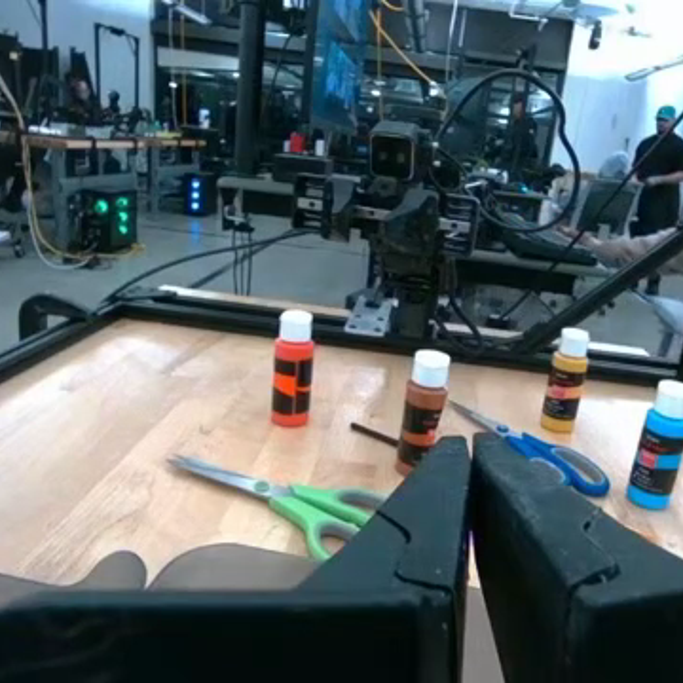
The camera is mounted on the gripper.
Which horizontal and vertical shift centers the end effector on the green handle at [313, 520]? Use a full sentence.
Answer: Aligning the claw with the green handle at [313, 520] in the gripper's frame takes 7.3 cm left and 18.5 cm down.
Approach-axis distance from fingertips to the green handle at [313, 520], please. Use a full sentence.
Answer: The along-axis distance from the fingertips to the green handle at [313, 520] works out to 23.8 cm.
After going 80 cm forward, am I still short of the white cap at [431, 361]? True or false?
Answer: false
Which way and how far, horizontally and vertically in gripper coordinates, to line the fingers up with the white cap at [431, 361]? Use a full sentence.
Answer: The sideways and vertical offset from the gripper's axis to the white cap at [431, 361] is 0.5 cm right and 11.3 cm down.
